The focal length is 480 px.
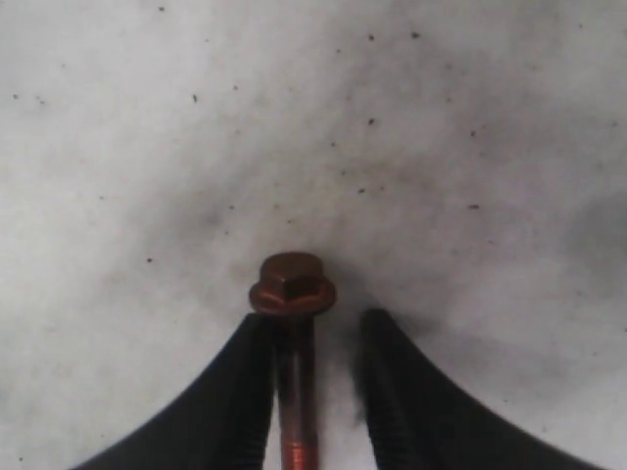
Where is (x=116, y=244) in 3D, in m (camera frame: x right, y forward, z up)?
(-0.053, 0.129, -0.009)

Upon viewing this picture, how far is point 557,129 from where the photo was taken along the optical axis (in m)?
0.103

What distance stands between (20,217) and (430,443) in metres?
0.122

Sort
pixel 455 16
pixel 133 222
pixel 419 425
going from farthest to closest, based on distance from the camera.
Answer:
pixel 133 222 > pixel 455 16 > pixel 419 425

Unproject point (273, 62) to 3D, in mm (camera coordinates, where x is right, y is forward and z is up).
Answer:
(-9, 111, 35)

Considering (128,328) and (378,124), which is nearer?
(378,124)

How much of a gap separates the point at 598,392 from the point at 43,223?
0.483 ft

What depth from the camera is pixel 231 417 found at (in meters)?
0.073

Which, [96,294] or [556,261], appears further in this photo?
[96,294]

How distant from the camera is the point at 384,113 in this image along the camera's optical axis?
10.9cm

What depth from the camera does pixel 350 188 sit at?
0.114 metres

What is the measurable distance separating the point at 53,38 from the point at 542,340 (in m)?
0.139

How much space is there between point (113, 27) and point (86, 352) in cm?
8.9

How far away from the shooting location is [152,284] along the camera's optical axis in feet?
0.427

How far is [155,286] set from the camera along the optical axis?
0.130m

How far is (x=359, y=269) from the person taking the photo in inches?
4.65

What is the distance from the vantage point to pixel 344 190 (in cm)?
11.4
